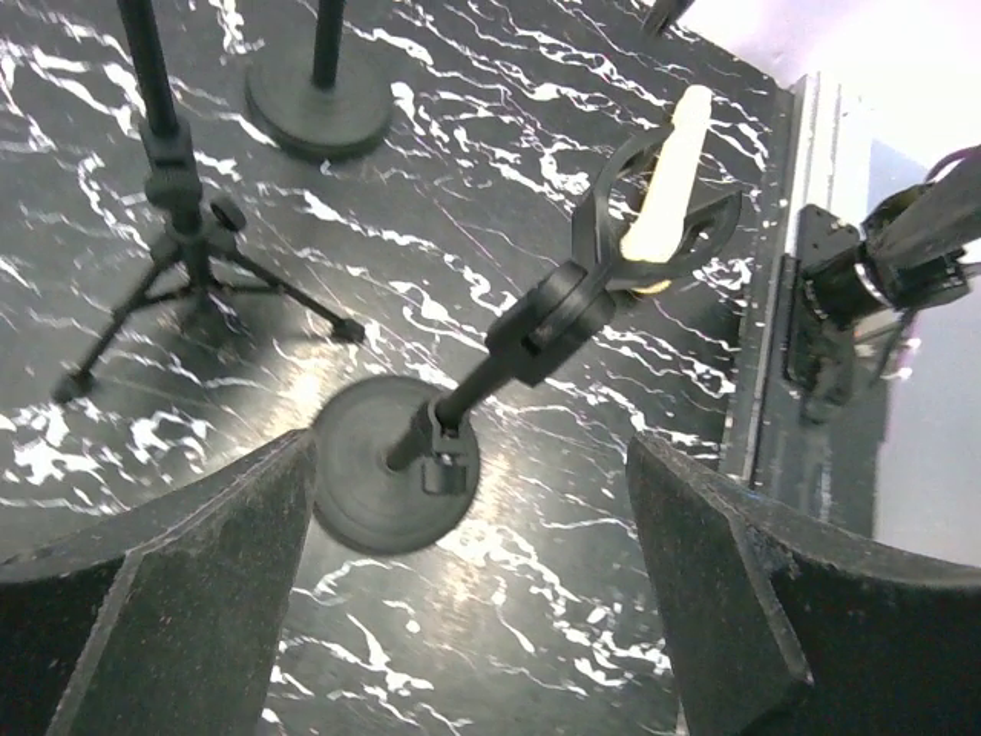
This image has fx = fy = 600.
Check the distance from my fingertips to the cream microphone.
Answer:
The gap is 36.6 cm.
Is the black round-based microphone stand located at column 322, row 100 left or right of the robot hand?
Answer:
Going by the photo, left.
How far must the end effector move forward until its tips are level with the black tripod stand located at column 195, row 236?
Answer:
Something like 16.8 cm.
How far should you strafe to line up with the black tripod stand located at column 195, row 236?
Answer:
Looks like 14.5 cm left.
